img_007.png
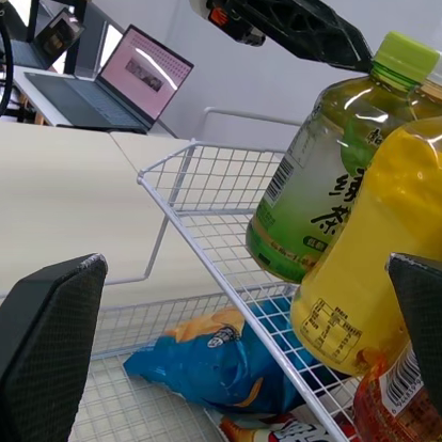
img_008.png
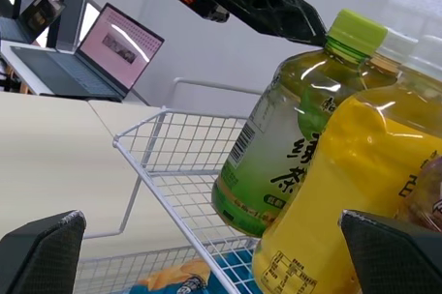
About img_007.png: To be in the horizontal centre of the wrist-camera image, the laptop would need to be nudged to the right.
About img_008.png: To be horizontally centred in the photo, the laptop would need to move right.
